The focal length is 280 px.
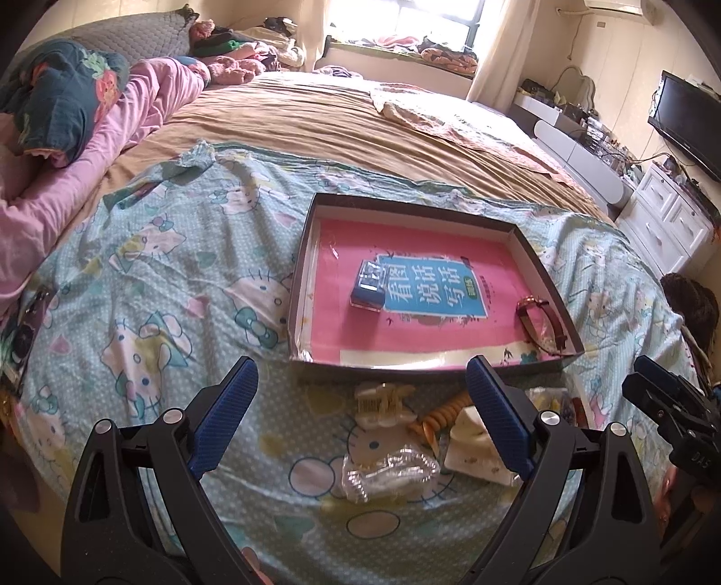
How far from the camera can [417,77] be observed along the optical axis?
6.856ft

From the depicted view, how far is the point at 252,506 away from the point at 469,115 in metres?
1.438

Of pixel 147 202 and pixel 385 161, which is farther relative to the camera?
pixel 385 161

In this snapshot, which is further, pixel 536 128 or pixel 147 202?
pixel 536 128

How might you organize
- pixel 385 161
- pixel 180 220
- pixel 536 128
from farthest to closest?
1. pixel 536 128
2. pixel 385 161
3. pixel 180 220

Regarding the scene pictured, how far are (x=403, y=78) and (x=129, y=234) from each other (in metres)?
2.777

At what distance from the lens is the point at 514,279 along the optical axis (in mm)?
340

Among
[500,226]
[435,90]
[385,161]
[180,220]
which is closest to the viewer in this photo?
[180,220]

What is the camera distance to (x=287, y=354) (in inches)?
8.88

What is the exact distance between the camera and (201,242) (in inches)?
11.75

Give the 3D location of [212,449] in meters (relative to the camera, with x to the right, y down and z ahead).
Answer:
(-0.046, 0.050, 0.067)

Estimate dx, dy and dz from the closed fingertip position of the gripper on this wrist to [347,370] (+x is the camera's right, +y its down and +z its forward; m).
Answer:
(-0.008, 0.023, 0.059)

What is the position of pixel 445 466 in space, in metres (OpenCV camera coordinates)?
(0.064, 0.134, 0.170)

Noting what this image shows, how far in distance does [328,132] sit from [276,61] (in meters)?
1.708

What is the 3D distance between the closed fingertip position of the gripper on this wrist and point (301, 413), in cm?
9.7

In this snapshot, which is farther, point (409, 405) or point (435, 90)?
point (435, 90)

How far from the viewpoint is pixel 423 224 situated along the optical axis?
0.368m

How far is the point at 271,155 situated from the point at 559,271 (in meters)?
0.554

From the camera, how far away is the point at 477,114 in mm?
1148

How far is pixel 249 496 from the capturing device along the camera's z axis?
142 millimetres

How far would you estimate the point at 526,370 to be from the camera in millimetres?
223

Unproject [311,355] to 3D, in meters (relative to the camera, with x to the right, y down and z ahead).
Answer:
(-0.041, 0.057, 0.227)

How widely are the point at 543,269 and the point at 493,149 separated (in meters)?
0.615

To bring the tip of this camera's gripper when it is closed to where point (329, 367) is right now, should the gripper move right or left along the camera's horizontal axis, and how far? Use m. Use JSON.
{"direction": "left", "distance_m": 0.021}

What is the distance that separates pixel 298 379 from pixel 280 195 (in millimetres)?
273

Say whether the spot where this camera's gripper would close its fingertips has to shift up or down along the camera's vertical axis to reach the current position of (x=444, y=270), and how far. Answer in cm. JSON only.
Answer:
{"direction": "up", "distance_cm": 5.6}

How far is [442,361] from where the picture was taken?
243 mm
